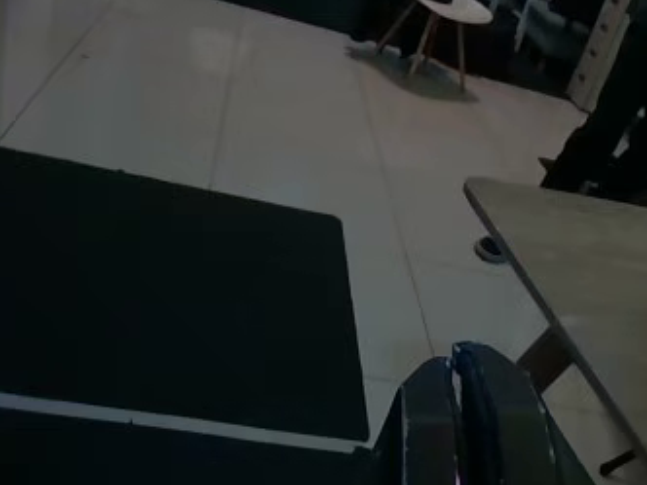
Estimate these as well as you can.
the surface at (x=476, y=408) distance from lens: 87 millimetres
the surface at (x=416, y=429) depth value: 85 millimetres
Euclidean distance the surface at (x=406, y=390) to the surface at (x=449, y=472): 15 millimetres
